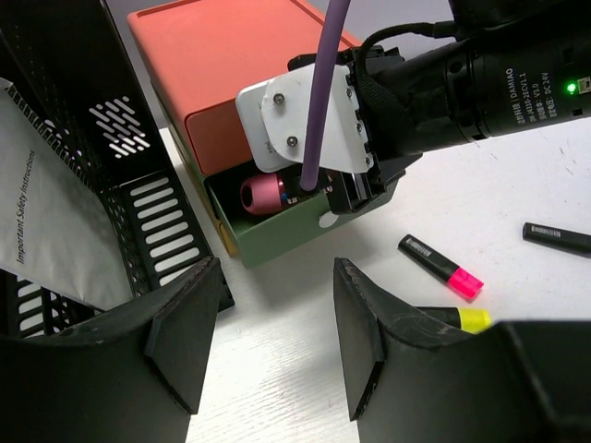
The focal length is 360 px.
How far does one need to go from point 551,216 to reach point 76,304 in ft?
2.009

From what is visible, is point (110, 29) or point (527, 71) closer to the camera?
point (527, 71)

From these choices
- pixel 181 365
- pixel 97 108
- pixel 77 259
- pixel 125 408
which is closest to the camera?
pixel 125 408

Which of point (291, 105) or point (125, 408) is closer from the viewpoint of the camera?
point (125, 408)

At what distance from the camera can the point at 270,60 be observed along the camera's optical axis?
0.330m

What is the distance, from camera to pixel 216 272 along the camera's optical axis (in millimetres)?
142

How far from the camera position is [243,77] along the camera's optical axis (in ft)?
1.041

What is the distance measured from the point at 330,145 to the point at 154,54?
0.249m

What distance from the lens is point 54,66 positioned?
382 millimetres

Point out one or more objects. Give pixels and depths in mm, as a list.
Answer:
- black pen [556,238]: 447 mm

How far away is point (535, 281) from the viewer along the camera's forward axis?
16.87 inches

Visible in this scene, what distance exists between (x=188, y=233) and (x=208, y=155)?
0.613ft

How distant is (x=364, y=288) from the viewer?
0.105 meters

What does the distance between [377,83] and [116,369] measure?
20.3cm

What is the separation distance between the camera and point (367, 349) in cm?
7.9

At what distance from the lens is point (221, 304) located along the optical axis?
1.348 feet

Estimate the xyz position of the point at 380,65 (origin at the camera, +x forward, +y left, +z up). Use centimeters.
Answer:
(22.9, -5.9, 10.1)

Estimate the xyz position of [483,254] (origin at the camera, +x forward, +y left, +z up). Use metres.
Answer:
(0.454, -0.246, -0.037)
